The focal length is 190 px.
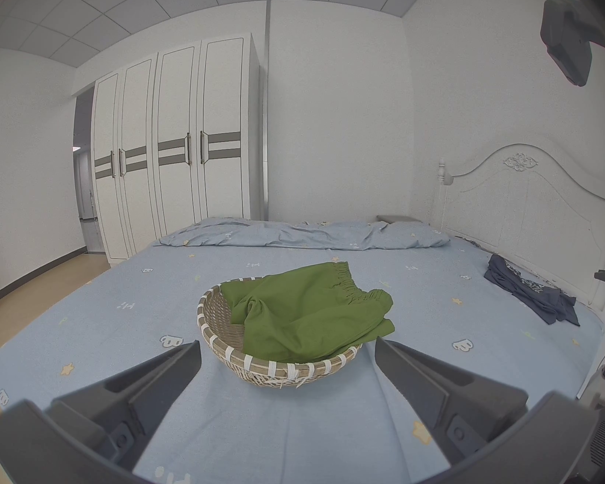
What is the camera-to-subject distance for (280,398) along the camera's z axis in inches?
8.87

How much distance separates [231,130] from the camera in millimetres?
1205

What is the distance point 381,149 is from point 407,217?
76.5 cm

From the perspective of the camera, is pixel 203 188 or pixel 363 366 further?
pixel 203 188

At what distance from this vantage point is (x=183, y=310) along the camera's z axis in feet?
1.315

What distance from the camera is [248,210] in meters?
1.391

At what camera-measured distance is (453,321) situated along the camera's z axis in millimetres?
386

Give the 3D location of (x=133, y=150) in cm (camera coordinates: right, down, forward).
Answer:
(-138.2, -78.2, 114.7)

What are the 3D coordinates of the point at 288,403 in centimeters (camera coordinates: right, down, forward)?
(-1.7, 22.9, 21.9)

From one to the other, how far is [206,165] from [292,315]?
1.353 meters

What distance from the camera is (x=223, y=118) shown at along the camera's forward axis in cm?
117.2

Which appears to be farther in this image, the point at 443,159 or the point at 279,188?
the point at 279,188

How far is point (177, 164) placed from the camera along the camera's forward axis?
4.038 feet

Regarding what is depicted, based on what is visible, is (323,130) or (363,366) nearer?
(363,366)

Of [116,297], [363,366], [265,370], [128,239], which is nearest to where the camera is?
[265,370]

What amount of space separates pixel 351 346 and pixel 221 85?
1680mm

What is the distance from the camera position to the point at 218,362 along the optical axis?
0.273 metres

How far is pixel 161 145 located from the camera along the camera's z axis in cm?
117.1

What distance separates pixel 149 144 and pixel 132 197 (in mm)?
474

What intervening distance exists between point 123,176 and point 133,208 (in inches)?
12.08

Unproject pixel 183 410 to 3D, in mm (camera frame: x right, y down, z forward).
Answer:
(-162, 236, 180)

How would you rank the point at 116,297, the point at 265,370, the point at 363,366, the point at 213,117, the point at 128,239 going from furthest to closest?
the point at 128,239 > the point at 213,117 > the point at 116,297 > the point at 363,366 > the point at 265,370

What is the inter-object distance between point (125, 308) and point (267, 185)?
163.9cm
